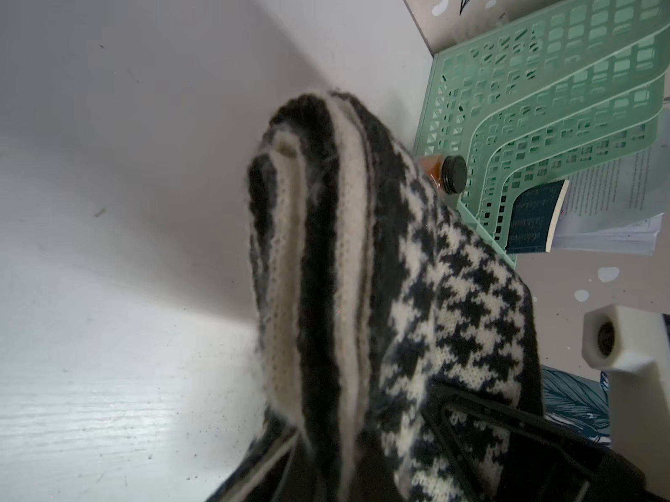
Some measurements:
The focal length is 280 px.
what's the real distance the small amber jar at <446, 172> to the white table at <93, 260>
Around 33.2 cm.

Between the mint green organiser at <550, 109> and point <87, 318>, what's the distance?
Around 56.0 cm.

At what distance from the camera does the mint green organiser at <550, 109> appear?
Around 38.9 cm.

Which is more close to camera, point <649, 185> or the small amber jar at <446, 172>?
The small amber jar at <446, 172>.

